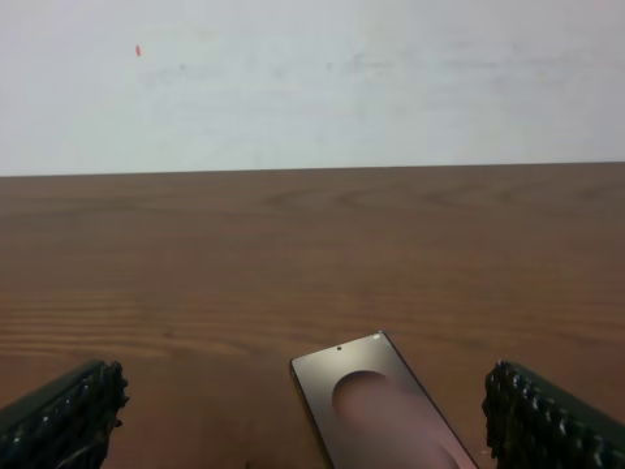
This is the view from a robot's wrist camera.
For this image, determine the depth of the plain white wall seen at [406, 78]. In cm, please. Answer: Its depth is about 56 cm.
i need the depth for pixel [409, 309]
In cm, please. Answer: Estimated at 36 cm.
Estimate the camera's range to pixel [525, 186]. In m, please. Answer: Roughly 0.55 m from the viewpoint.
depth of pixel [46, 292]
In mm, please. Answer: Estimated at 379 mm.
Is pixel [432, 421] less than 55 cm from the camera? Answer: yes
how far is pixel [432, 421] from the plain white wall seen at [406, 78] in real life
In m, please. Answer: The distance is about 0.44 m.
